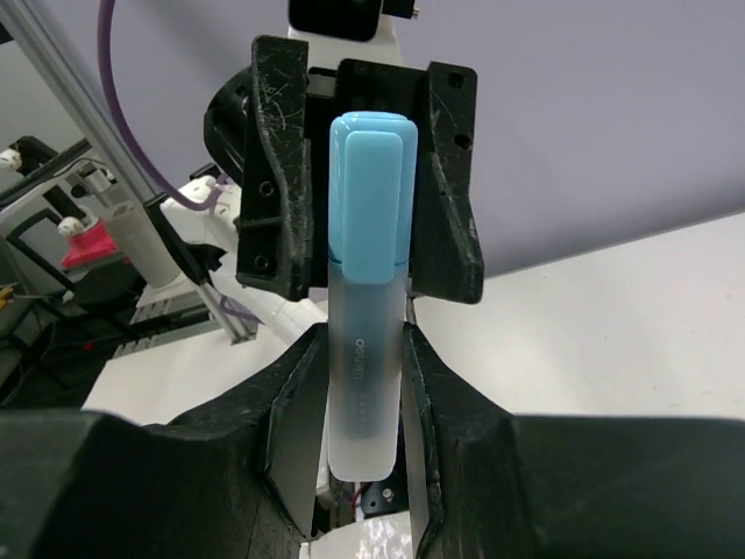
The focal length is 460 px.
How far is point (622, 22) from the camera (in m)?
0.576
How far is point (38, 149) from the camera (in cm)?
111.6
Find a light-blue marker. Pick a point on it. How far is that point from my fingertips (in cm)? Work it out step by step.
Where the fingertips would meet: pixel (364, 335), depth ~ 14.9 cm
Light-blue marker: pixel (374, 144), depth ~ 11.7 cm
Ahead = object depth - fingertip depth = 11.7 - 14.9 = -3.2 cm
Right of the fingertips ~ 0.4 cm
Down from the fingertips ~ -5.3 cm
Straight-line distance = sqrt(ahead**2 + right**2 + down**2) = sqrt((-3.2)**2 + 0.4**2 + (-5.3)**2) = 6.2 cm
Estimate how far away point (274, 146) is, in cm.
15.3
